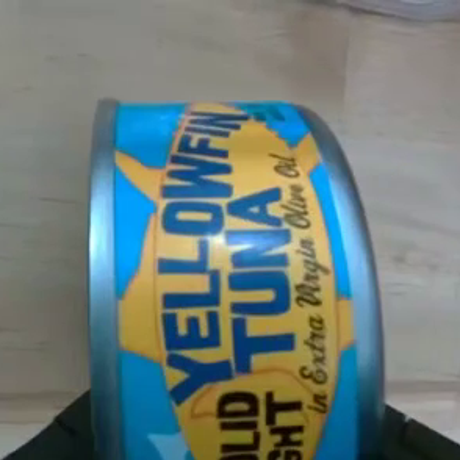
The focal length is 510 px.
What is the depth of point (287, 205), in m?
0.064
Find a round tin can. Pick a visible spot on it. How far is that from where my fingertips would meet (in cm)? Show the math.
Where the fingertips would meet: at (217, 374), depth ≈ 11.0 cm
Round tin can: at (237, 313), depth ≈ 5.9 cm
Forward = object depth − fingertip depth = 5.9 − 11.0 = -5.1 cm
Right of the fingertips ≈ -0.2 cm
Down from the fingertips ≈ -1.6 cm
Distance = √(forward² + right² + down²) = √((-5.1)² + (-0.2)² + (-1.6)²) = 5.3 cm
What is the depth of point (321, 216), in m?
0.064
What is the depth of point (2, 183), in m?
0.129
